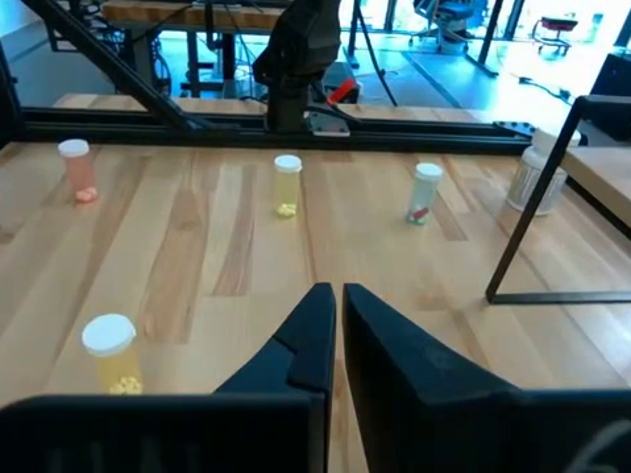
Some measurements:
**Which is nearer in depth, the point at (98, 179) or the point at (503, 27)?**
point at (98, 179)

**I want to know how far the point at (627, 79) is from the camera. (in inches) Digits only.**
111.7

**What is the distance between the camera and the point at (277, 141)? (in inches) Digits only.**
22.6

**Measure the straight-line distance from the point at (560, 185) to the point at (423, 19). (in inches) Digits only.**
180.4

